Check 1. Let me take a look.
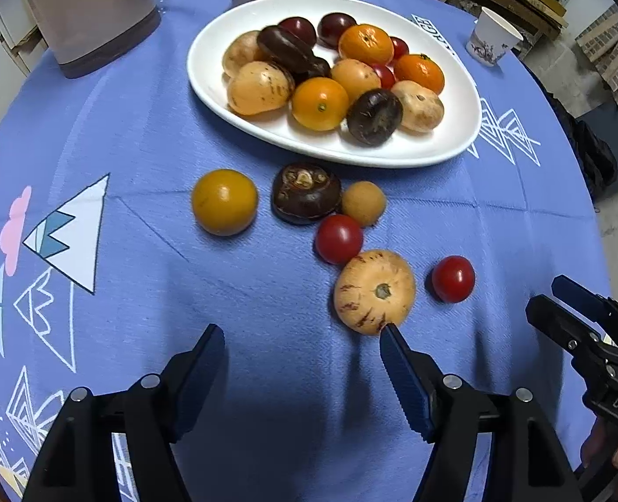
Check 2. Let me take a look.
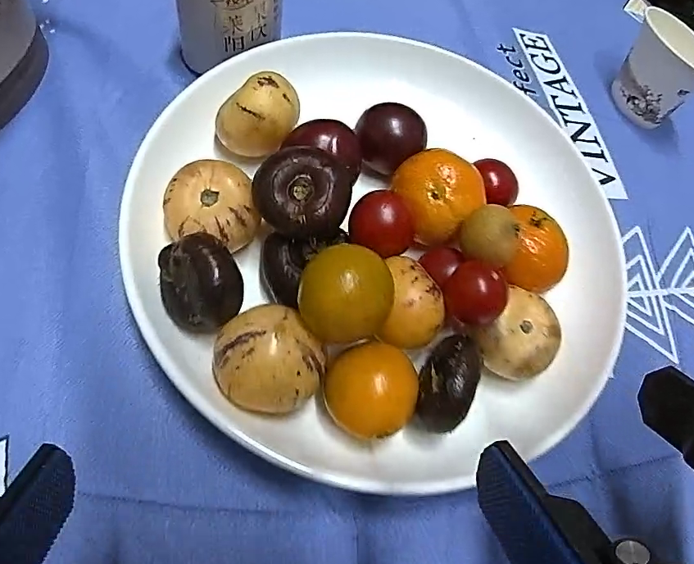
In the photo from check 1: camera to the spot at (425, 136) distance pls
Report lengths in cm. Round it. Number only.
19
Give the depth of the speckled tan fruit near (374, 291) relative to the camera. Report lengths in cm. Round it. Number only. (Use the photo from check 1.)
13
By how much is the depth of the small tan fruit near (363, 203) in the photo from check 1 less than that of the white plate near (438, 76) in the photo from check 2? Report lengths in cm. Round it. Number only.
14
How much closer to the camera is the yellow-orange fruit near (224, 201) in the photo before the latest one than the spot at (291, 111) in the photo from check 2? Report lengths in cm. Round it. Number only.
11
